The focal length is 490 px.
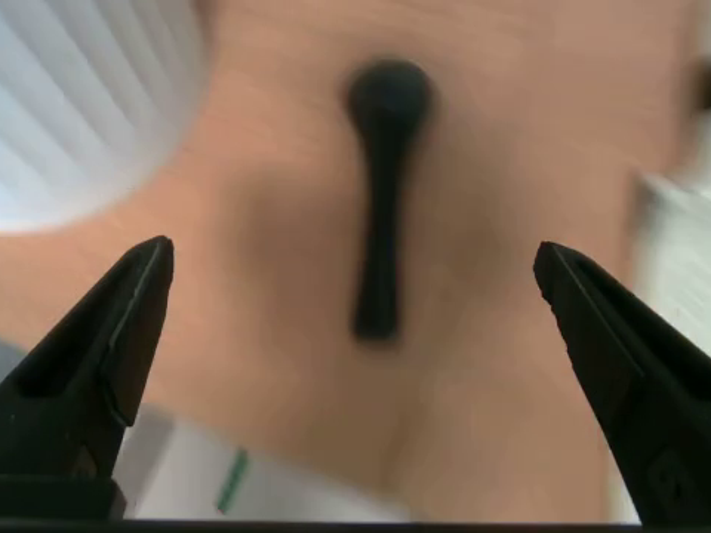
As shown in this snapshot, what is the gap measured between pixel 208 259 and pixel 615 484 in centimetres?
19.4

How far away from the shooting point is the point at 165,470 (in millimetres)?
189

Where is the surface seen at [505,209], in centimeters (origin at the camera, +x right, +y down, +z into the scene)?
(7.2, -2.8, 24.1)

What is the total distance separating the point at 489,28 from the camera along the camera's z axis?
0.289 metres

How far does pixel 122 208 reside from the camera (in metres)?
0.226

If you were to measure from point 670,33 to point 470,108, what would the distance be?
5.36 inches

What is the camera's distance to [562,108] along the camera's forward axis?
26.8 centimetres

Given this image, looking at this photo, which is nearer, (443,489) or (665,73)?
(443,489)

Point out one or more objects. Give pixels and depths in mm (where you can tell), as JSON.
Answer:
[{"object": "holder", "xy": [14, 104]}, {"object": "black spoon", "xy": [381, 193], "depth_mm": 225}]

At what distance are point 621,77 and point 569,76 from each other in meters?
0.029

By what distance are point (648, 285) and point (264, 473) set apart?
18.2 centimetres

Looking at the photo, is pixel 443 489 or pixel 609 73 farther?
pixel 609 73

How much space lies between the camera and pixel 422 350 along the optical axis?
0.697ft

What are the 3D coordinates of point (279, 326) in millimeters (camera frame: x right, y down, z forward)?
(-34, 26, 211)

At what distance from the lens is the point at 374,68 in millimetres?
259

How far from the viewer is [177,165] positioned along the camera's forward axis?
23.5 centimetres

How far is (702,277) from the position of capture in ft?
0.727
